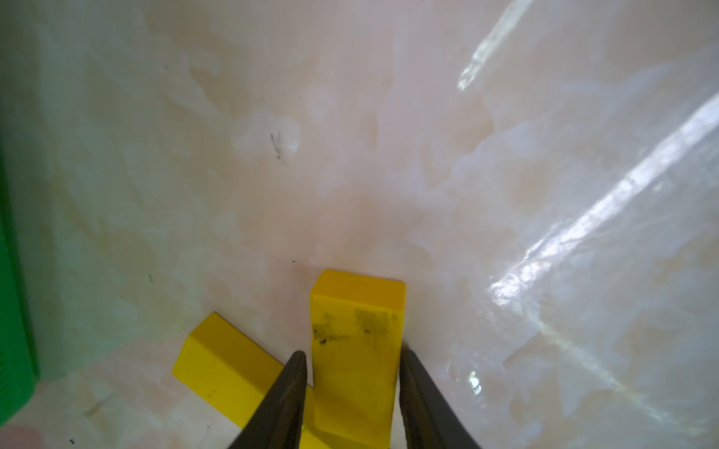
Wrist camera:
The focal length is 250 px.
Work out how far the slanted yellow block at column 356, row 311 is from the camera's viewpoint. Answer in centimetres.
7.8 centimetres.

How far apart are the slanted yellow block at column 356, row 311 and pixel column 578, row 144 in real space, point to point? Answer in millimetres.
73 millimetres.

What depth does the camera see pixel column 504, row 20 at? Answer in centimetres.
5.9 centimetres.

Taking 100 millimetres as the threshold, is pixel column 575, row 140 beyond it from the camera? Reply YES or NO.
NO.

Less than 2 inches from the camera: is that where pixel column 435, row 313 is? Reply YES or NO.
NO.

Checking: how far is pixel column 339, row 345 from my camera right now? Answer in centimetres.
8.3 centimetres.

